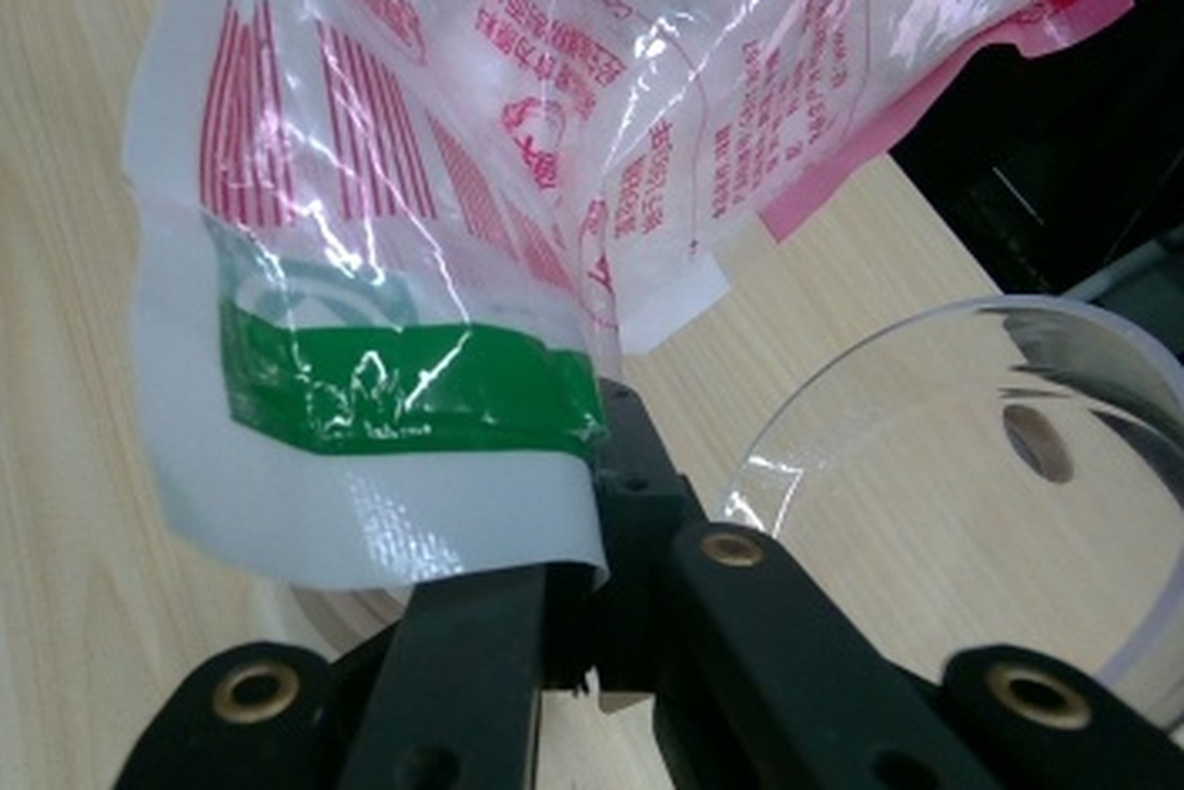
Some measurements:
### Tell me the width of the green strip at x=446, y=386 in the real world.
1.3 centimetres

